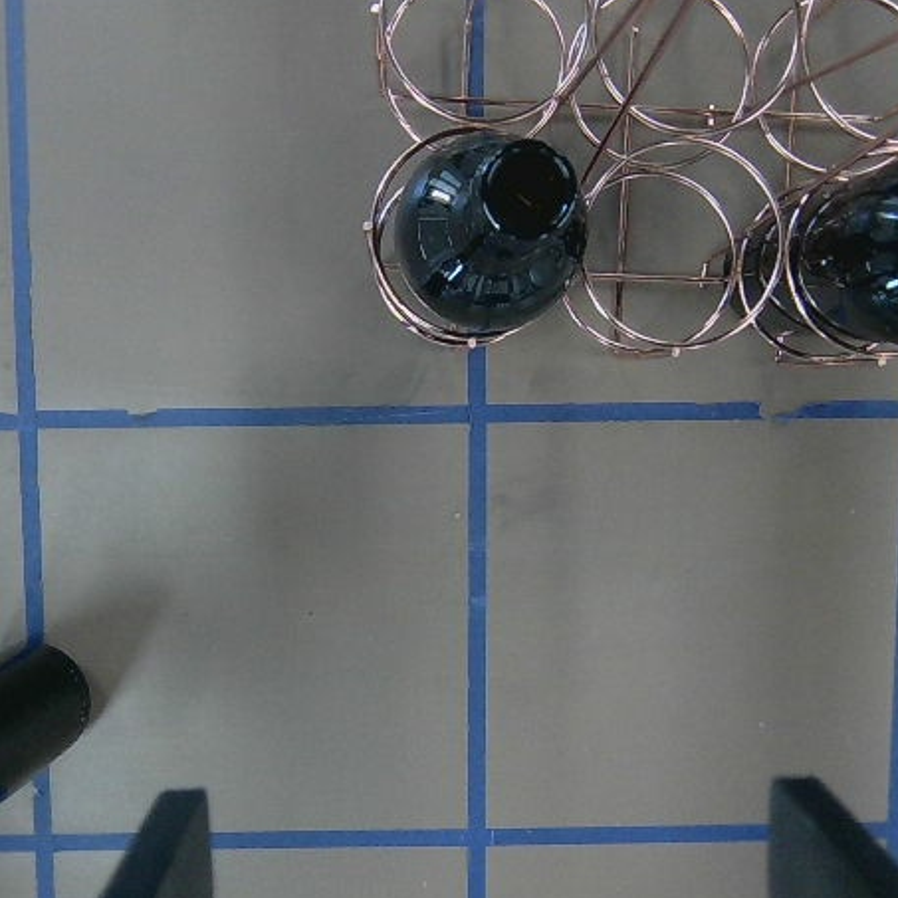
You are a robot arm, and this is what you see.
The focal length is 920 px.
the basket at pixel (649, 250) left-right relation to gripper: right
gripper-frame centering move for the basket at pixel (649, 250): 113 mm right, 143 mm up
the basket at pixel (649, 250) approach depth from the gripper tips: 347 mm
